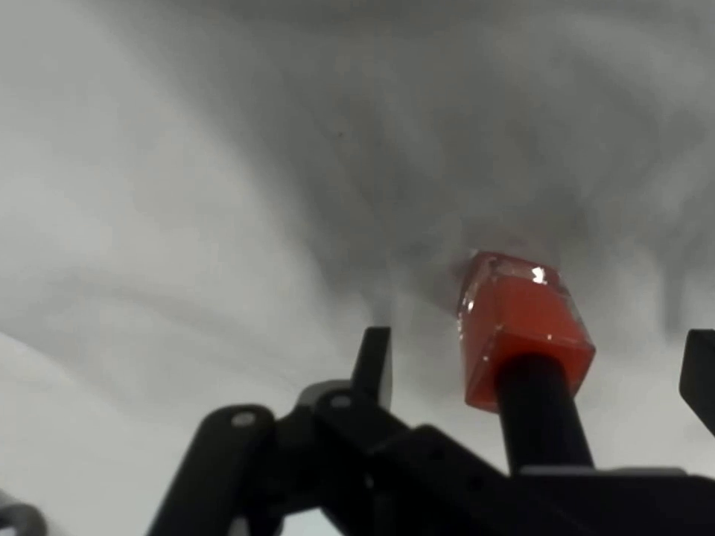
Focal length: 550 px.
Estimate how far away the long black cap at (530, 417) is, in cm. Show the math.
Actual size ≈ 1.7 cm
Endpoints: (501, 423), (576, 408)
Size in pixels = √((576 − 501)² + (423 − 408)²) = 76 px
Distance from the camera = focal length × actual size ÷ size in pixels = 550 × 1.7 ÷ 76 = 12.3 cm
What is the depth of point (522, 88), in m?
0.146
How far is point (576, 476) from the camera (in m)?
0.095
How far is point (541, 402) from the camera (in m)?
0.118
